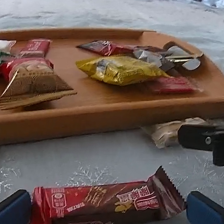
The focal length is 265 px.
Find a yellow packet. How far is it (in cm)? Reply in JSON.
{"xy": [123, 70], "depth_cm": 26.8}
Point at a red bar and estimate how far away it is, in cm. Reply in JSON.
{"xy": [106, 207], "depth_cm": 14.0}
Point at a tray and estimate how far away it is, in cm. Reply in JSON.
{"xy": [56, 133], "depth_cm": 20.9}
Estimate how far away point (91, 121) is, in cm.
21.4
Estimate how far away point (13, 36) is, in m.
0.373
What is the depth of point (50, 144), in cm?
20.6
